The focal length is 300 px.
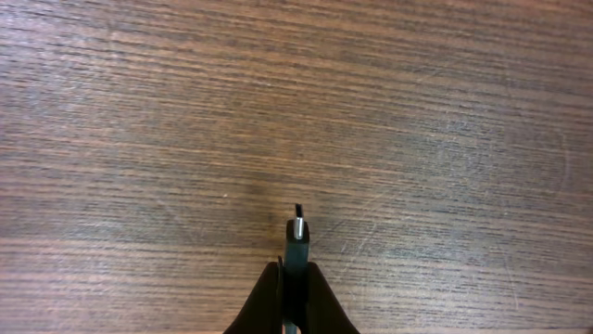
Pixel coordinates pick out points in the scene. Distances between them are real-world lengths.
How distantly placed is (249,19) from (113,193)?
0.07m

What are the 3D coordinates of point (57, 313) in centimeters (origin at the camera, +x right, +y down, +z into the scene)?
(-8.2, 5.1, 10.3)

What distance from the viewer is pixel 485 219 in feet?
0.36

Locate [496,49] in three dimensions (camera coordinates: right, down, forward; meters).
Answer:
(0.064, -0.037, 0.094)

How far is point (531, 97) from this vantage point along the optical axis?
0.10 meters

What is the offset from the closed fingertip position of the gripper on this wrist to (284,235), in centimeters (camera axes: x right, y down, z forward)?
(-0.3, -1.1, 0.9)

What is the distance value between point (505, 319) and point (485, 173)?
6.8 centimetres

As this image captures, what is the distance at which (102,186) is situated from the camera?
3.66 inches

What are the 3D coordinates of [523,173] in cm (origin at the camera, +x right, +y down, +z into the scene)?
(8.2, 0.2, 10.7)

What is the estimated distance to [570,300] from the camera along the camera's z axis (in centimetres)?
12.5

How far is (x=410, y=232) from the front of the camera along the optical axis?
10.9cm

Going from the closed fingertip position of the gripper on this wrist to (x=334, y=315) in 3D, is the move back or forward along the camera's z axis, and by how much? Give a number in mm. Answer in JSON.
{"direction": "back", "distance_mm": 34}

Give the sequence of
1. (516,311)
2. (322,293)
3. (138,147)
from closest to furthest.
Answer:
(322,293), (138,147), (516,311)

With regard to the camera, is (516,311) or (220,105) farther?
(516,311)

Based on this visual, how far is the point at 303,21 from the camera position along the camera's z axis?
3.40 inches

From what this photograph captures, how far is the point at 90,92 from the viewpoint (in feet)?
0.28

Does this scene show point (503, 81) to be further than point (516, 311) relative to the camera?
No

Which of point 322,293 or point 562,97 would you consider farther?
point 562,97

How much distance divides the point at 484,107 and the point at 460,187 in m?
0.03

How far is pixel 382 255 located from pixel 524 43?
0.08 meters

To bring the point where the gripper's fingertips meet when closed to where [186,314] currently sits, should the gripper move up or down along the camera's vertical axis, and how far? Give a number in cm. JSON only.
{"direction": "down", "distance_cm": 1.9}

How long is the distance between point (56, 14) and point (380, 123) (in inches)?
3.82

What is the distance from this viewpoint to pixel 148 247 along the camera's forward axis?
10.0 centimetres

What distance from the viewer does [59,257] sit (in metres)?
0.10

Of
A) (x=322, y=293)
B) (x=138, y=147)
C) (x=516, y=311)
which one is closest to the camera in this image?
(x=322, y=293)

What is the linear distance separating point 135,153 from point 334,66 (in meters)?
0.07

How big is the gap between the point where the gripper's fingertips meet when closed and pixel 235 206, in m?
0.03
